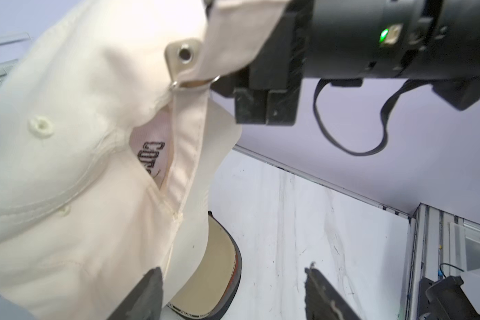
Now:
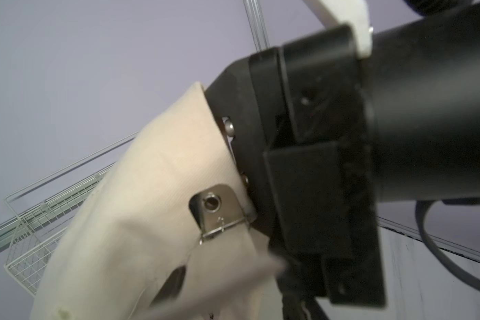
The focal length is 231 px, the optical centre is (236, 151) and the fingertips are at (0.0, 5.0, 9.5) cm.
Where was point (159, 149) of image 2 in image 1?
out of view
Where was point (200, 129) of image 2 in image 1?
out of view
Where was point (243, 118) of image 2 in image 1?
out of view
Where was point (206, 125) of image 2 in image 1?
out of view
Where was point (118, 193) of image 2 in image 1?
[104, 20]
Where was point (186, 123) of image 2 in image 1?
out of view
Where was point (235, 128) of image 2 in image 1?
out of view
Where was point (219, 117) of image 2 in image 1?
out of view
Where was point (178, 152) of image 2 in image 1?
out of view
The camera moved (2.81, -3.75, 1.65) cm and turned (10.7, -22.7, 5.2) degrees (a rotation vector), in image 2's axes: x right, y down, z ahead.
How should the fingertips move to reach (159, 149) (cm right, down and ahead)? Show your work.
Same point in image 1: out of view, so can't triangulate
Depth ≈ 8.8 cm
Right of the camera = (x - centre x) × depth / focal length = (159 - 236) × 8.8 / 231 = -2.9 cm
Down from the camera = (y - centre y) × depth / focal length = (149 - 151) × 8.8 / 231 = -0.1 cm
Offset = (right, down, depth) - fingertips = (-2.9, -0.1, 8.8) - (0.0, 5.0, 9.5) = (-2.9, -5.1, -0.7) cm
Is that point where the fingertips would close? no
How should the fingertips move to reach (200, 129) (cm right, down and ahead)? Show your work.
Same point in image 1: out of view, so can't triangulate
Depth ≈ 8.7 cm
Right of the camera = (x - centre x) × depth / focal length = (200 - 236) × 8.7 / 231 = -1.4 cm
Down from the camera = (y - centre y) × depth / focal length = (129 - 151) × 8.7 / 231 = -0.8 cm
Offset = (right, down, depth) - fingertips = (-1.4, -0.8, 8.7) - (0.0, 5.0, 9.5) = (-1.4, -5.8, -0.8) cm
Is that point where the fingertips would close? no
